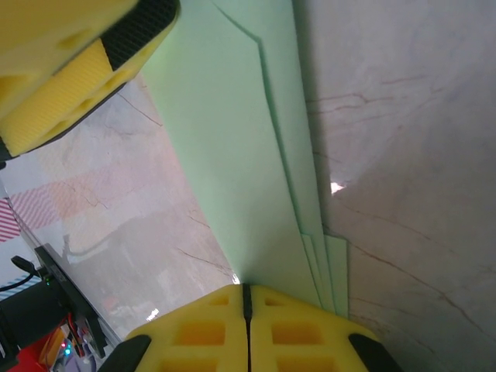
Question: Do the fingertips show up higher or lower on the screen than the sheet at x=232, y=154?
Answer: Lower

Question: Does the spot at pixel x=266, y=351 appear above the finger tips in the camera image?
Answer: No

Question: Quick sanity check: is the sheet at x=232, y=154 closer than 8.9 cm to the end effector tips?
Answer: Yes

